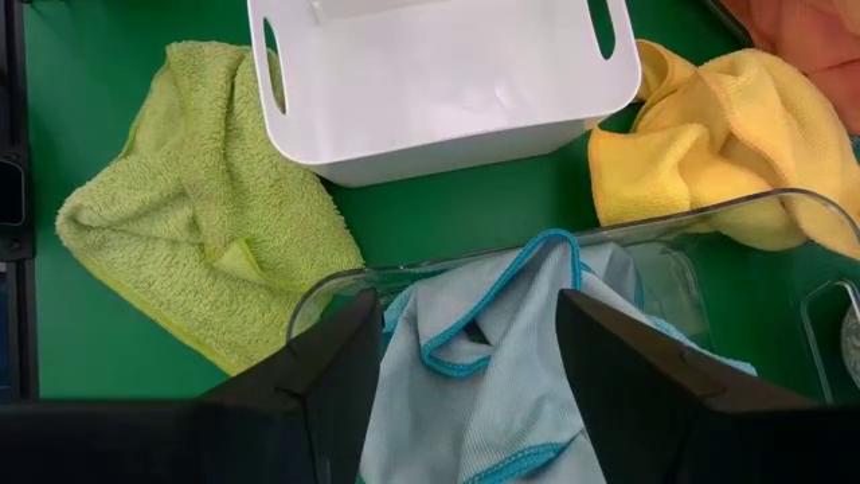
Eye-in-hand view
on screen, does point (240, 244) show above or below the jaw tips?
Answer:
Above.
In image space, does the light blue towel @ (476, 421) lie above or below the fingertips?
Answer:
Below.
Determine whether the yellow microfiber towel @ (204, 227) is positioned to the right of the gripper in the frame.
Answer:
No.
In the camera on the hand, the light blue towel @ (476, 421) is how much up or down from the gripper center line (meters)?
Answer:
0.065 down
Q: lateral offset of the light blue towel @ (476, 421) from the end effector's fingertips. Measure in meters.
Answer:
0.006 to the right
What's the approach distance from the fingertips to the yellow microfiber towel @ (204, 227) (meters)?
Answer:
0.165
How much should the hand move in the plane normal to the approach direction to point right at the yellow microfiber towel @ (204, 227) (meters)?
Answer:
0.155 to the left, 0.032 down
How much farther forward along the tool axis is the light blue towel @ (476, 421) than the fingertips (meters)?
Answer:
0.036
